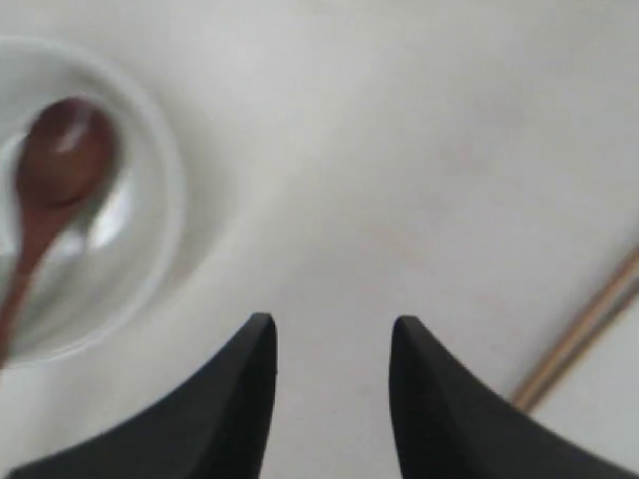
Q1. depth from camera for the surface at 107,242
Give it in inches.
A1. about 10.2 inches

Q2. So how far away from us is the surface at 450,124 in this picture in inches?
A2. about 10.4 inches

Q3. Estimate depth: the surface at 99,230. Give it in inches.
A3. about 10.2 inches

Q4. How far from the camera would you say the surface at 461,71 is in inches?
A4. about 10.2 inches

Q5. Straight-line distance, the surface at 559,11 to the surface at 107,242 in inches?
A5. about 10.0 inches

